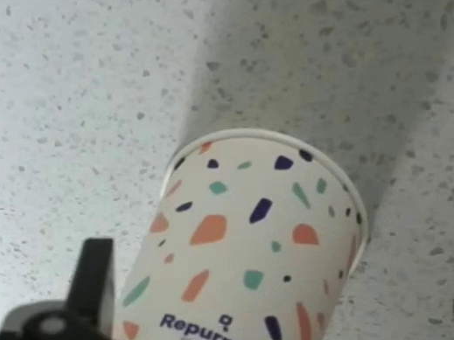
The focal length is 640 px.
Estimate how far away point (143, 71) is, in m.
0.253
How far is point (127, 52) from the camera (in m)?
0.250
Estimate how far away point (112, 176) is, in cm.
29.0
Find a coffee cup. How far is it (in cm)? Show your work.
Pixel: (243, 254)
Opposite edges: (151, 222), (337, 302)
Span in the image = sqrt((337 - 151)^2 + (302 - 222)^2) = 202 px
True span ≈ 7.0 cm
Distance = focal length * true span / span in the image = 640 * 7.0 / 202 = 22.2 cm
